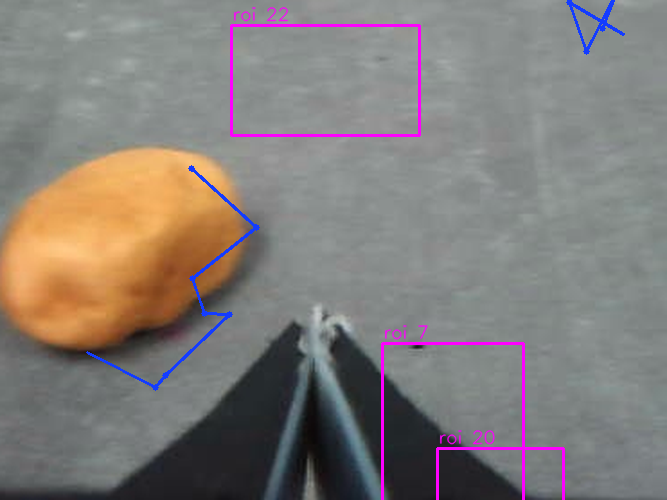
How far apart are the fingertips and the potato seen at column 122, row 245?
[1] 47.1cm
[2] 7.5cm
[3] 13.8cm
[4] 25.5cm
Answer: [3]
